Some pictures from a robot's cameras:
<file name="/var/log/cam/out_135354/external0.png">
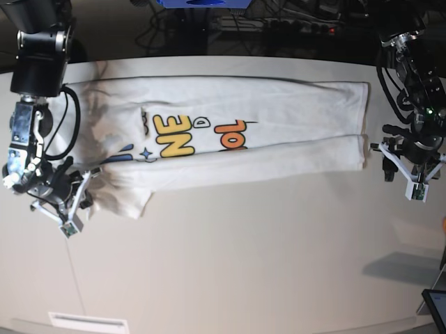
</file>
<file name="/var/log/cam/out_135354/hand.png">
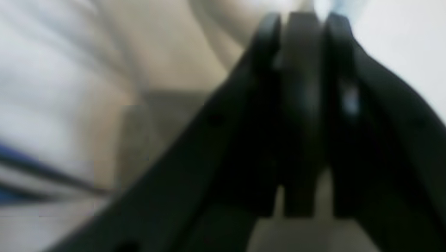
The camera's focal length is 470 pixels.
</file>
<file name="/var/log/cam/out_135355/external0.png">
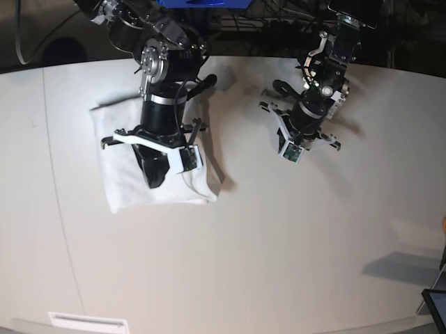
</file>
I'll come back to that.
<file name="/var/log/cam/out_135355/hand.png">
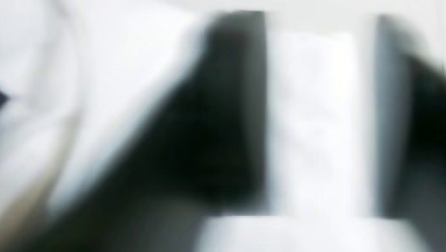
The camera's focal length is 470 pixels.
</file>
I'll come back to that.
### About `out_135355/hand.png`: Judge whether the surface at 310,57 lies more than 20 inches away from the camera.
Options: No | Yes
No

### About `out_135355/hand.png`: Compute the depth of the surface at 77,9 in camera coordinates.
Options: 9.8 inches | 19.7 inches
9.8 inches

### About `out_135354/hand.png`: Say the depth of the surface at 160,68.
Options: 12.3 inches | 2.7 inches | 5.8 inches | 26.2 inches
5.8 inches

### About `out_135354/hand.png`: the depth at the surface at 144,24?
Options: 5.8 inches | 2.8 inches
5.8 inches

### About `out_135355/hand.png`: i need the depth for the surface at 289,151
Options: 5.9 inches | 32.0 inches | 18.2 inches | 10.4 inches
10.4 inches

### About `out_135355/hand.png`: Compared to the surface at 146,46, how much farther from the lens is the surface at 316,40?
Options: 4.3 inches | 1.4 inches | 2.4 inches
2.4 inches

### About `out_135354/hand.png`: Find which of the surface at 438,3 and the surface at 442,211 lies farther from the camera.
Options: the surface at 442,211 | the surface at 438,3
the surface at 438,3

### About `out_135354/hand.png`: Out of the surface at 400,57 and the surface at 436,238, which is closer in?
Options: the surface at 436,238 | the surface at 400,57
the surface at 436,238

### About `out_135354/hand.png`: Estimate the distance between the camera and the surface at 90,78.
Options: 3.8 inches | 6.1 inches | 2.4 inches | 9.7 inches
6.1 inches

